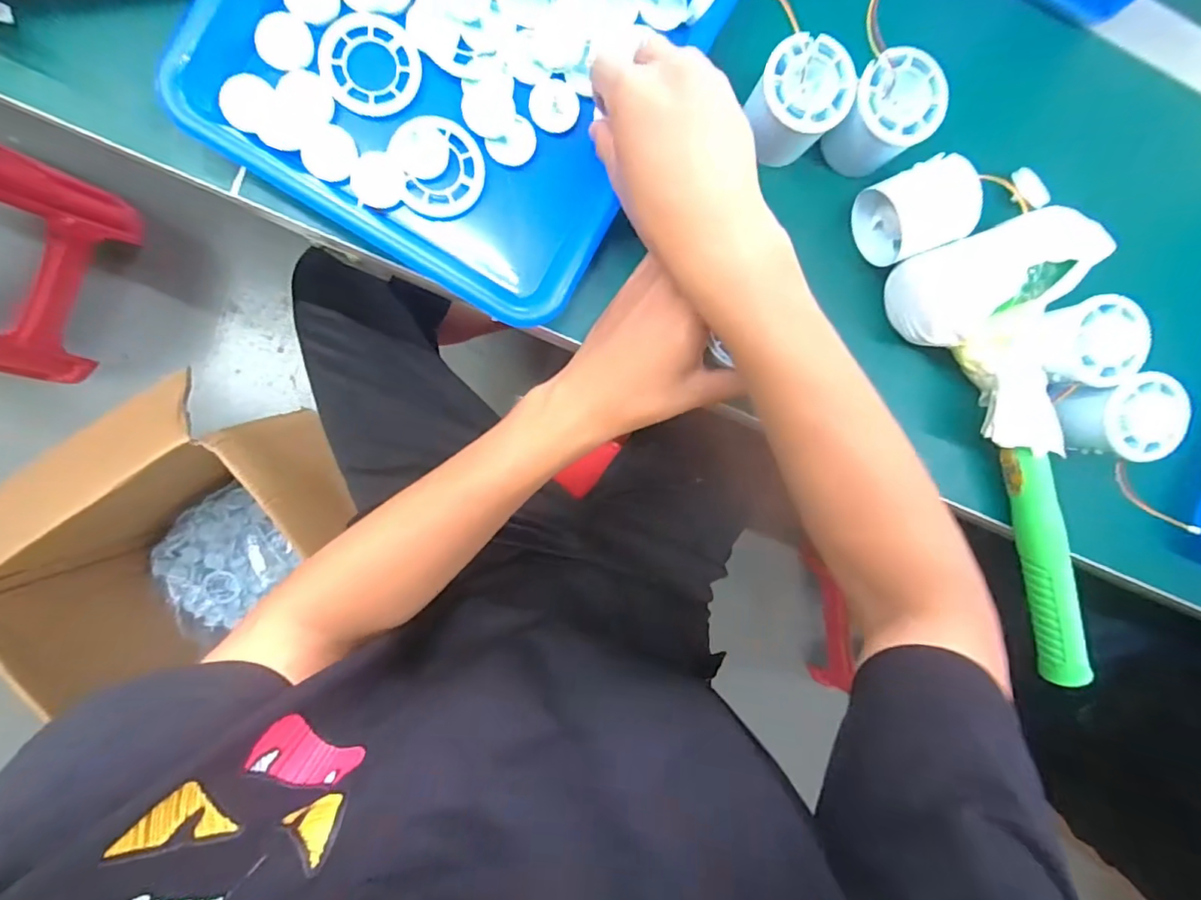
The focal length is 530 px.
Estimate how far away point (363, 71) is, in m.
0.321
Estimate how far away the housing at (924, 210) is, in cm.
34.8
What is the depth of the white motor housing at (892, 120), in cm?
33.9
